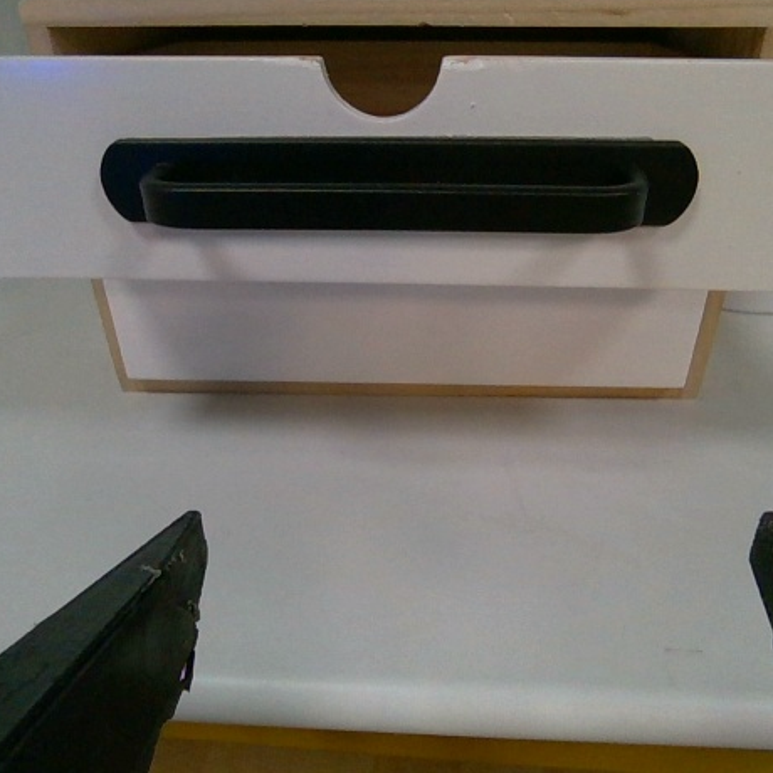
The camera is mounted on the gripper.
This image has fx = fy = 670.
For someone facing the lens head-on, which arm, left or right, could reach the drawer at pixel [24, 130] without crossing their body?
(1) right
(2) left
(1) right
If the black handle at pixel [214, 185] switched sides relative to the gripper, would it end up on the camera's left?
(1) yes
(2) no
(2) no
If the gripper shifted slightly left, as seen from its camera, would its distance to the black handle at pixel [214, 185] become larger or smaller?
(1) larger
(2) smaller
(2) smaller
